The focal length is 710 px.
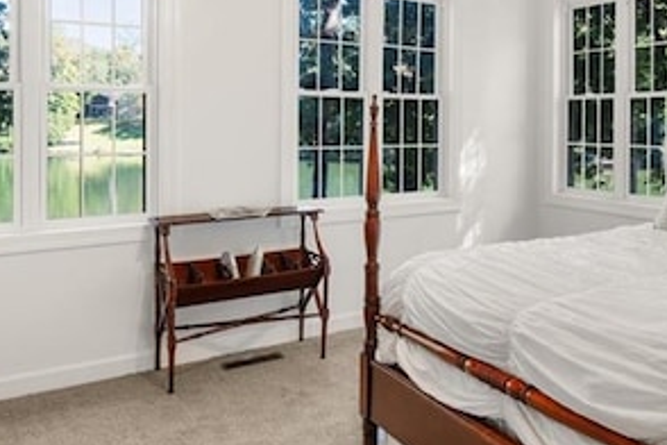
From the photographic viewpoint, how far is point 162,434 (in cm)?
333

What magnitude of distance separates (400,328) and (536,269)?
54 cm

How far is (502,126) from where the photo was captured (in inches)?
196

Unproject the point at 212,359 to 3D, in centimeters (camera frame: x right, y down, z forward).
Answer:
(-63, 73, 425)

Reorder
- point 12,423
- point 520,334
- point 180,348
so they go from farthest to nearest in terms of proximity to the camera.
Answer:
point 180,348 > point 12,423 > point 520,334

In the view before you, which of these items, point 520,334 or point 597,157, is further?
point 597,157

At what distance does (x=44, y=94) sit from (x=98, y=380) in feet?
4.88

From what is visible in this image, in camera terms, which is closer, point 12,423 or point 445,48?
point 12,423

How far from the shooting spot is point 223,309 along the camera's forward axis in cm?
429

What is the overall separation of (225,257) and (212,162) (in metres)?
0.57

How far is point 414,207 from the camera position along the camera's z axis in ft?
15.6

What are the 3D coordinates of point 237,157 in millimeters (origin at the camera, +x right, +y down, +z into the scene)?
(-536, -390, 4244)

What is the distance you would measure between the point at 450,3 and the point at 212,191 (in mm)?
2059

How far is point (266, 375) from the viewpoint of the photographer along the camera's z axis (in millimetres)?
3951

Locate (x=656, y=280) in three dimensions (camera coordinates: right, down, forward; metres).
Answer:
(1.09, 0.20, 2.27)

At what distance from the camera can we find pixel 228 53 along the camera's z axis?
412cm

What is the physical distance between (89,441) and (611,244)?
234cm

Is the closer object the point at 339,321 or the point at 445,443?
the point at 445,443

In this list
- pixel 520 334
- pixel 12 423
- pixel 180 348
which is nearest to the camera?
pixel 520 334

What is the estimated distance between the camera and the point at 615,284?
2267mm

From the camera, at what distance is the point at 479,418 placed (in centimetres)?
223

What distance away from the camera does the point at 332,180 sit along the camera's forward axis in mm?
4628

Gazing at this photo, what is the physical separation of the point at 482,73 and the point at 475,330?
9.98 feet
